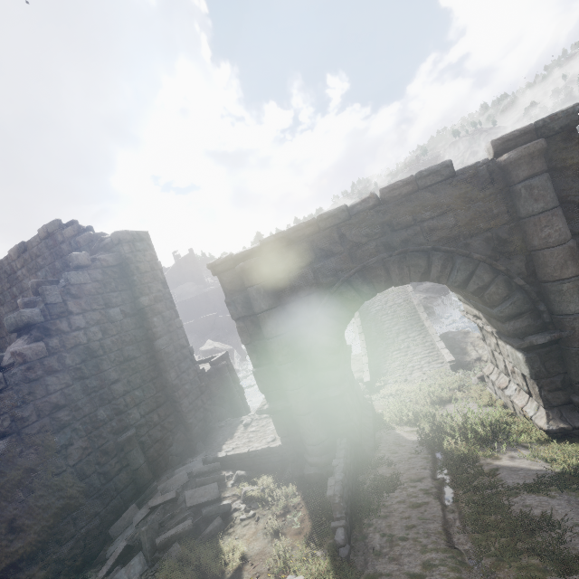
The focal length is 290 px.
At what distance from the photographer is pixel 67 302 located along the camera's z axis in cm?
746

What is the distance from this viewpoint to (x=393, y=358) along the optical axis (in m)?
15.8

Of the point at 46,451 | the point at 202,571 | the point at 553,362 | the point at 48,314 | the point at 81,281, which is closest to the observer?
the point at 202,571

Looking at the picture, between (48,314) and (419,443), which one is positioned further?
(48,314)

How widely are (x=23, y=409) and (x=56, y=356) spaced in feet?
4.05

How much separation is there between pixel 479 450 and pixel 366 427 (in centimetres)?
263

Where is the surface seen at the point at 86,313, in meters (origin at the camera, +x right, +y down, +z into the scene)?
(-5.47, 0.65, 7.80)

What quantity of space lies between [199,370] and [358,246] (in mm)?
7389

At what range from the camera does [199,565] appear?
5.21 meters

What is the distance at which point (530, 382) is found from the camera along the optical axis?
19.6ft

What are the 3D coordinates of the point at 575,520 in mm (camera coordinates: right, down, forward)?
(3645, 2943, 3686)

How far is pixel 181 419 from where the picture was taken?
9352 mm

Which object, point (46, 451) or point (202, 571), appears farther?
point (46, 451)

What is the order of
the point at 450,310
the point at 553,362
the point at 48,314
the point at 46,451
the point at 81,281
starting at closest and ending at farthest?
the point at 553,362, the point at 46,451, the point at 48,314, the point at 81,281, the point at 450,310

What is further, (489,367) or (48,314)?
(489,367)

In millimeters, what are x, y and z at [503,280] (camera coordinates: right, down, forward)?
(4146, -184, 5609)

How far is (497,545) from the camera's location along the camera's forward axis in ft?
12.2

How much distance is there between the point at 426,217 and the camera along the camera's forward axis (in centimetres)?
581

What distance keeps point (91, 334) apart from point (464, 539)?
349 inches

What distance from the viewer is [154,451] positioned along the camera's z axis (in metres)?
8.29

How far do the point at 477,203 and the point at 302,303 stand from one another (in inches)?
158

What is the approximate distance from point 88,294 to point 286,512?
7.36 m

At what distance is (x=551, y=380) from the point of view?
224 inches
